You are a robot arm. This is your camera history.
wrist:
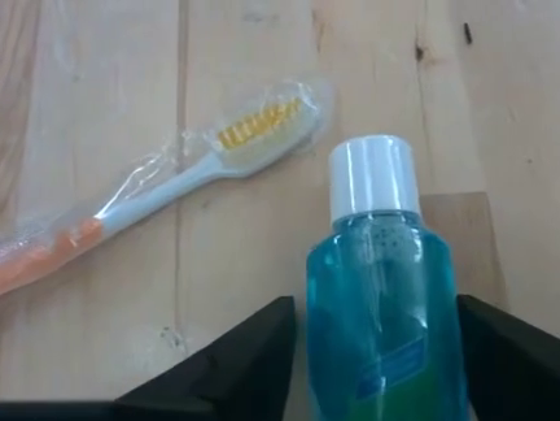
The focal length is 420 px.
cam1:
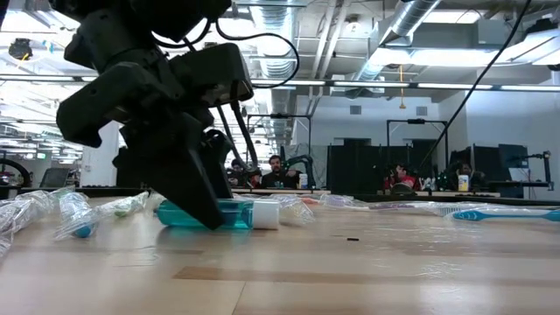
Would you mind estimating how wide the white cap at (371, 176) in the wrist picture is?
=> I'd say 0.021 m.
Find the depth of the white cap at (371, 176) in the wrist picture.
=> Maybe 0.099 m.
